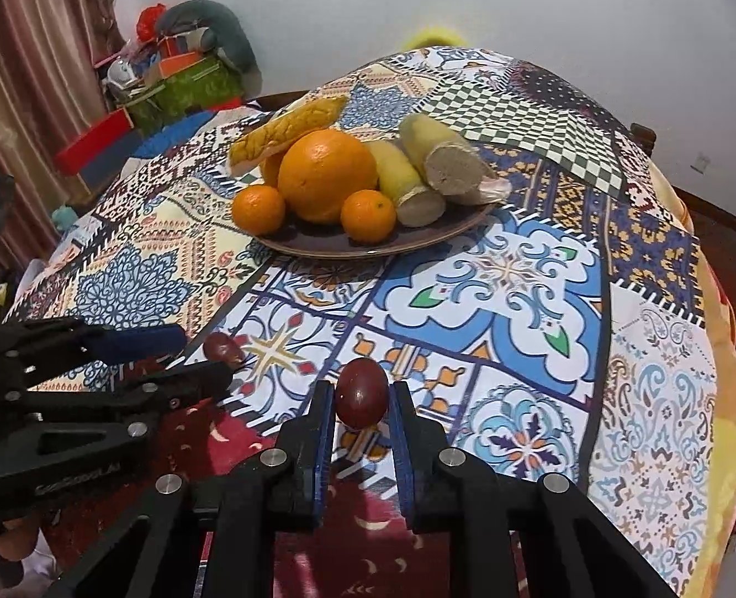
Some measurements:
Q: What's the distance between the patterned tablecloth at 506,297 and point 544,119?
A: The real-world distance between the patterned tablecloth at 506,297 and point 544,119 is approximately 34.1cm.
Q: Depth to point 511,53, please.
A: The estimated depth of point 511,53 from the camera is 98.7cm.
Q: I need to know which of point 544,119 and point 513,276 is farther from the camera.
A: Of point 544,119 and point 513,276, the one farther from the camera is point 544,119.
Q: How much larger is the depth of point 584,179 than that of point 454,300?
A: Taking point 454,300 as the reference, point 584,179 is farther away by 10.0cm.
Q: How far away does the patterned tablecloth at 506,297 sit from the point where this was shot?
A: Relative to the camera, the patterned tablecloth at 506,297 sits at a depth of 17.4cm.
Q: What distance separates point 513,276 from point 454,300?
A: The direct distance between point 513,276 and point 454,300 works out to 4.1cm.
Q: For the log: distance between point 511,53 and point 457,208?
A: A straight line from point 511,53 to point 457,208 would be 128.2cm long.
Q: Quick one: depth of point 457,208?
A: In this image, the depth of point 457,208 is roughly 21.8cm.
